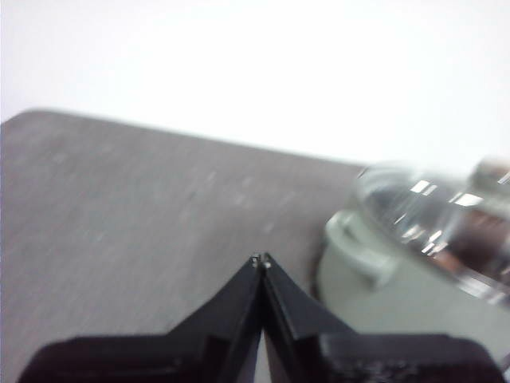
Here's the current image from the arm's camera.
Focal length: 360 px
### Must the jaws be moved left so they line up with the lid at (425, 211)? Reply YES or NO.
NO

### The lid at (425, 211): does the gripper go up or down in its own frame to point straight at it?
down

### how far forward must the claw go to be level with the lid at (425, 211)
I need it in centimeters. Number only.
28.5

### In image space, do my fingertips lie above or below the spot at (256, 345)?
above

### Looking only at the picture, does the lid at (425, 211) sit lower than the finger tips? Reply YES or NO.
NO

